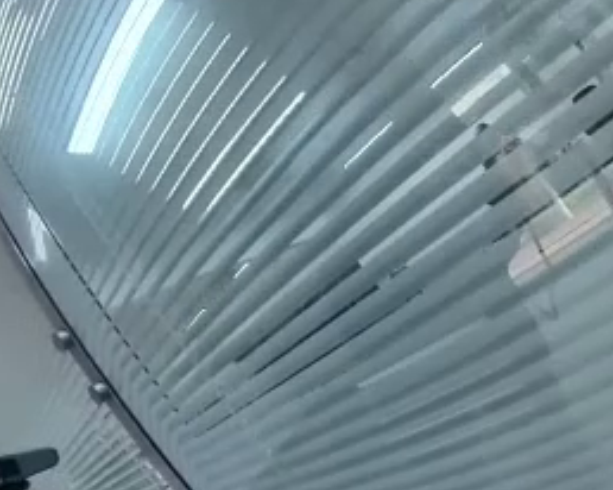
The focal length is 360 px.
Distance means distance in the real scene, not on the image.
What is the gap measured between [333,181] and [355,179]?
0.048ft

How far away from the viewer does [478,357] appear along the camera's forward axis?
0.731ft

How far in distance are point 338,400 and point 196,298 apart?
15.8cm

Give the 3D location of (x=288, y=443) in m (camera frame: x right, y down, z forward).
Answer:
(-0.013, 0.182, 0.296)

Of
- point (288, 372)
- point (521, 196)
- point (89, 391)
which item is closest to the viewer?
point (521, 196)

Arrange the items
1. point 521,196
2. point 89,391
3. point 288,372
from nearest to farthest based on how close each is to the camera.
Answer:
point 521,196 → point 288,372 → point 89,391

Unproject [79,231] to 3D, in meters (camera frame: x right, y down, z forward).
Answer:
(-0.260, -0.026, 0.375)

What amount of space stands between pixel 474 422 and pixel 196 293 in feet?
0.83

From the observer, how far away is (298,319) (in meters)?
0.27

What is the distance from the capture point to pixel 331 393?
0.27 meters

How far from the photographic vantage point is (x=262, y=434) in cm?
30.8

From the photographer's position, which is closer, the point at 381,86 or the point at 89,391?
the point at 381,86

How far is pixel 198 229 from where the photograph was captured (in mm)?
303

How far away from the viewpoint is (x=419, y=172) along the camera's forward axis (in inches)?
8.92

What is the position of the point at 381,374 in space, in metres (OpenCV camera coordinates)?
(0.057, 0.093, 0.252)

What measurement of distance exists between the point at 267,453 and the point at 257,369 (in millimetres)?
93

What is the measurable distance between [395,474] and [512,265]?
0.19 m

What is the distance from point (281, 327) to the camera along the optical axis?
282mm

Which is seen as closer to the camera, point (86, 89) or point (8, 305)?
point (86, 89)

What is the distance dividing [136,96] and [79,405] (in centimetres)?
44.3

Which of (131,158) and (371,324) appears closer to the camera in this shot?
(371,324)

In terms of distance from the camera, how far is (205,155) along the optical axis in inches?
11.40

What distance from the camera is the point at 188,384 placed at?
0.34 meters
